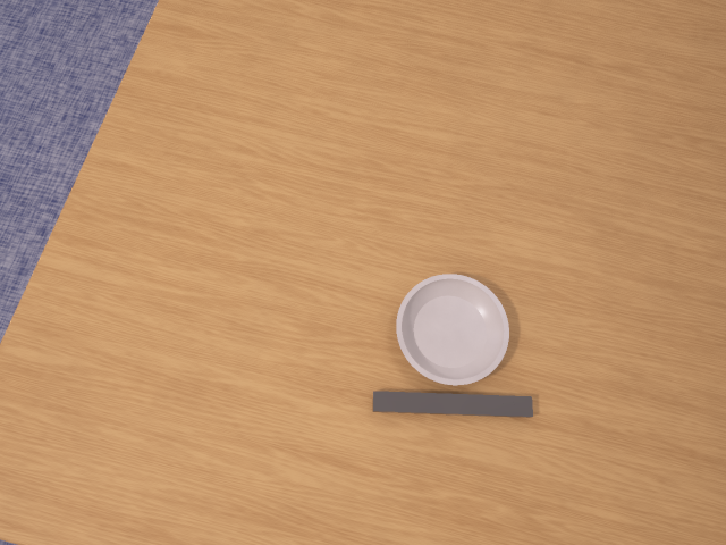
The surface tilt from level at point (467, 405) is 0 degrees.
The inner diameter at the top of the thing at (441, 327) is 0.088m.
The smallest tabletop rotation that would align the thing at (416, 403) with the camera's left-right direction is 2 degrees.
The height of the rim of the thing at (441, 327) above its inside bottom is 0.013m.
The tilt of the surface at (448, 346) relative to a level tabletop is 0 degrees.
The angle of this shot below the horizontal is 71 degrees.
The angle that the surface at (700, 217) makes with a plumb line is 90 degrees.
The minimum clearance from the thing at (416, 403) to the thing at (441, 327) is 0.008m.
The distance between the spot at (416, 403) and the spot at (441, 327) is 0.071m.
